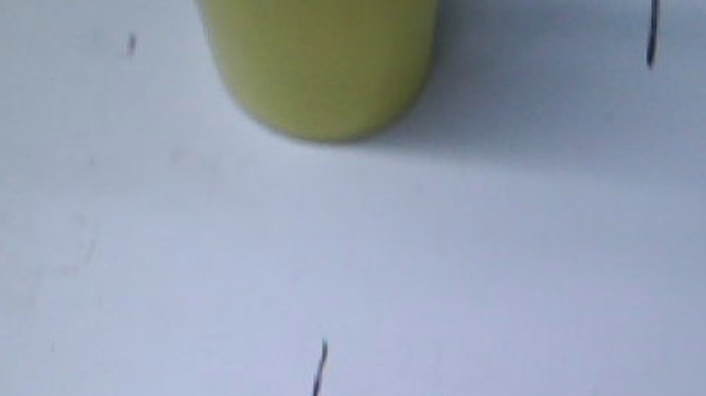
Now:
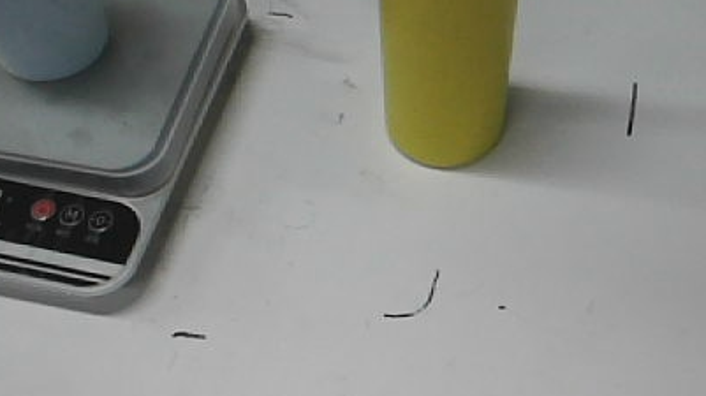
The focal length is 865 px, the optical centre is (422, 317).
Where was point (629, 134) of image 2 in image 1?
[650, 63]
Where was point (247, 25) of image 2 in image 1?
out of view
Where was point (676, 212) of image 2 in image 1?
out of view
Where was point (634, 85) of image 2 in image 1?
out of view
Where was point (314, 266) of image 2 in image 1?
[95, 353]
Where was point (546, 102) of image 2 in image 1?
[505, 2]
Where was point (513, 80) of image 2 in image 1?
out of view
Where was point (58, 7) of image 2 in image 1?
out of view
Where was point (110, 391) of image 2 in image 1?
out of view
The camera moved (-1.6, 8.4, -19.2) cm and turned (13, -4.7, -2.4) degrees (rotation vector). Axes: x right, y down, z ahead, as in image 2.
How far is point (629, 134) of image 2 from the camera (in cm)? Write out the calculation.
In image 1: (650, 63)
Lens distortion: small
Without the rotation = (650, 63) rotated by (-13, 4.7, 2.4) degrees = (724, 273)
Disparity in y = 273 − 134 = 139 px
Pixels from centre = 273 − 317 = -44 px
Depth = (focal length × move down − pixels from centre × move ahead) / disparity = (865 × 8.4 − (-44) × (-19.2)) / 139 = (7266 − 844.8) / 139 = 6421.2 / 139 = 46.2 cm
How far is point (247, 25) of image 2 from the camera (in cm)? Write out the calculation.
In image 1: out of view, so can't triangulate
Estimated depth ≈ 50.2 cm
